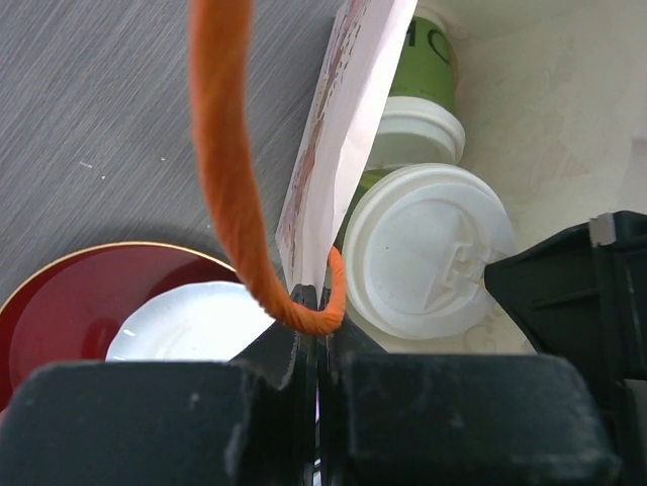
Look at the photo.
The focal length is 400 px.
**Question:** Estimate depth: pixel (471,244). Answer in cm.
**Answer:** 19.1 centimeters

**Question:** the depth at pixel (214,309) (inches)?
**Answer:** 14.4 inches

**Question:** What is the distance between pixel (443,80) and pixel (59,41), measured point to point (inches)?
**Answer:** 12.2 inches

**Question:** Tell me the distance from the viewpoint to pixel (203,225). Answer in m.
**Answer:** 0.379 meters

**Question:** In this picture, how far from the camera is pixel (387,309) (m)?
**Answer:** 0.192 meters

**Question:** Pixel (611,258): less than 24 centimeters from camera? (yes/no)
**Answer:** yes

